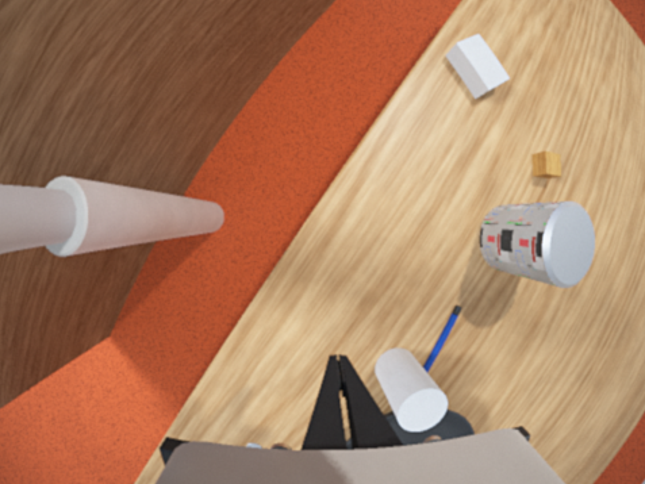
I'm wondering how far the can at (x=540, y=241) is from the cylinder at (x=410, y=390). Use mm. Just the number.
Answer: 160
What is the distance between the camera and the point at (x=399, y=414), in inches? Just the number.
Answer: 8.8
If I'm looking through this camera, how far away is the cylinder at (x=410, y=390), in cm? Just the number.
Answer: 23.1
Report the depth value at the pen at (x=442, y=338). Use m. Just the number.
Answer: 0.307
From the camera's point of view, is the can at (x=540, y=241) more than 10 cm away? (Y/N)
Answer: Y
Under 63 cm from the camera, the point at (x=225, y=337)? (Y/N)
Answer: N
